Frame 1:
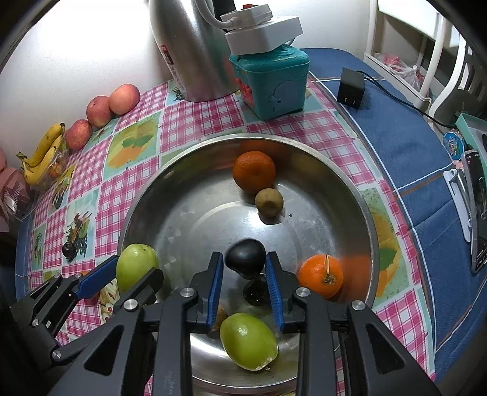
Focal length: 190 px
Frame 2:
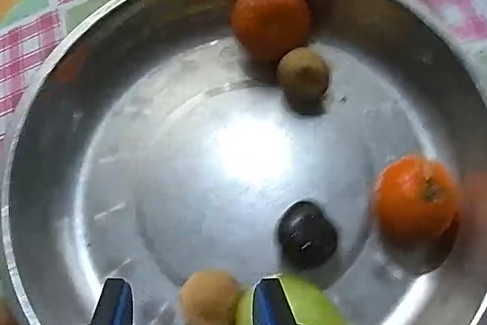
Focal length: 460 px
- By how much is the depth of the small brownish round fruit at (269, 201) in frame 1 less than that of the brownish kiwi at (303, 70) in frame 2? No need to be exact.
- 2 inches.
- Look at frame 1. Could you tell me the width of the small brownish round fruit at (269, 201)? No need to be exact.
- 1 inch.
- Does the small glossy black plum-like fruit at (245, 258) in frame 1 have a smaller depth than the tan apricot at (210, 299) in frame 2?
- Yep.
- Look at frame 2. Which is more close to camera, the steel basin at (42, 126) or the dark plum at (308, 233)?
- The dark plum.
